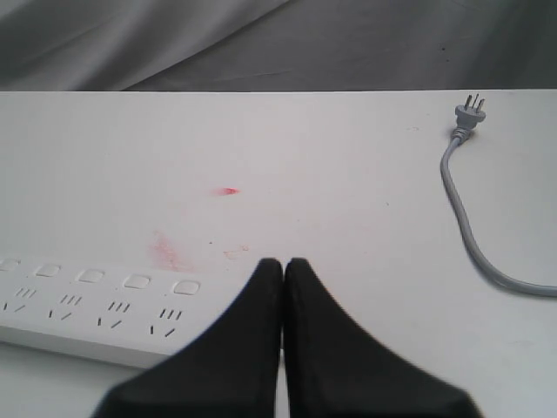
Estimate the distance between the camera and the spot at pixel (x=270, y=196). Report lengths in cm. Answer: 45.5 centimetres
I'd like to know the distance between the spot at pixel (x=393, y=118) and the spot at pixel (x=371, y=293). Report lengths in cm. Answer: 31.4 centimetres
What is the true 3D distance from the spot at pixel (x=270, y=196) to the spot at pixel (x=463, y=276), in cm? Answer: 20.2 centimetres
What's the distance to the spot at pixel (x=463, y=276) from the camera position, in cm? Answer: 33.5 centimetres
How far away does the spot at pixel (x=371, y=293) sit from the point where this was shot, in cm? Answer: 33.1 centimetres
